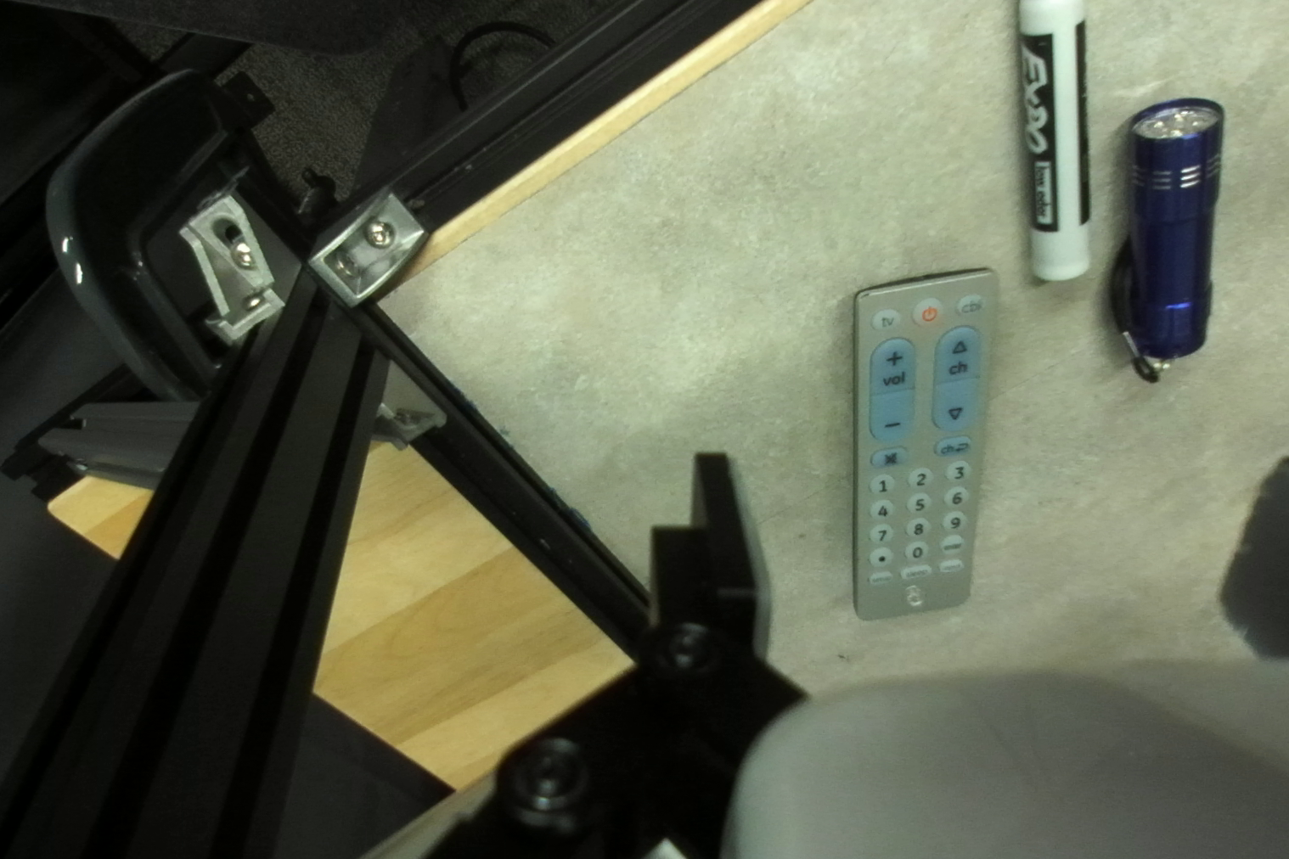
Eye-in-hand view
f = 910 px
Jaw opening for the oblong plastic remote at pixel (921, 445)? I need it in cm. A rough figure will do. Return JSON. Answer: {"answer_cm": 5}
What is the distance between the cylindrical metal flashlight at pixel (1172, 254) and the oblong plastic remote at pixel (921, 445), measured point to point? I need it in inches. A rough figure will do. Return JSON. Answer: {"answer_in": 4}
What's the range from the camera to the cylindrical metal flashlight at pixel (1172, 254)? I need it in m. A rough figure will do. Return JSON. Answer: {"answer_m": 0.30}
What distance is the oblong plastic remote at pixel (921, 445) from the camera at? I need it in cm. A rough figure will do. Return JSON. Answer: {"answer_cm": 34}
